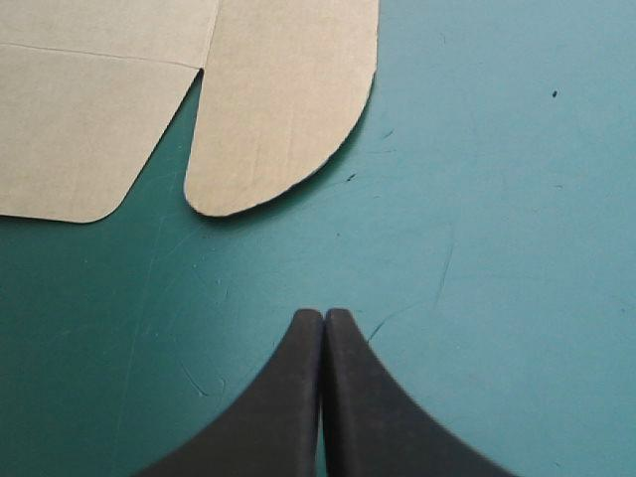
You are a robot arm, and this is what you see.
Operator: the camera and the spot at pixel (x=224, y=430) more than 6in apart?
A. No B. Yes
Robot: A.
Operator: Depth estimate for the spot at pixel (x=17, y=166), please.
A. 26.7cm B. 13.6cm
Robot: A.
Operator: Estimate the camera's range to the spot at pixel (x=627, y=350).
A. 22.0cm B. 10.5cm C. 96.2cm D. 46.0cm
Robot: A.
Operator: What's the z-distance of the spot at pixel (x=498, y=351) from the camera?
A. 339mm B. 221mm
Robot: B.
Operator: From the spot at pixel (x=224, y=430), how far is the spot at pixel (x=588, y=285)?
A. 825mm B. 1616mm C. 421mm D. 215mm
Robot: D.
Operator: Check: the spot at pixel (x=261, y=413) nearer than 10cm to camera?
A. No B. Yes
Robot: B.
